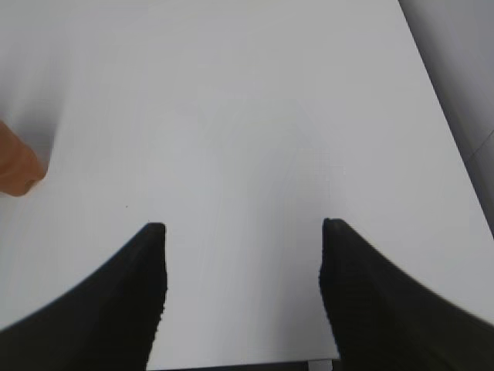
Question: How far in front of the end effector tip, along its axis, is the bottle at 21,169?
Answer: 293mm

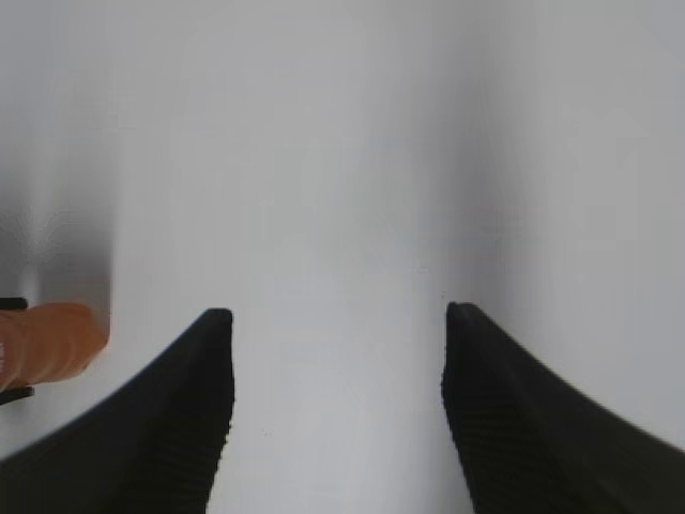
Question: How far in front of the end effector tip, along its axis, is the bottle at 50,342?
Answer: 219mm

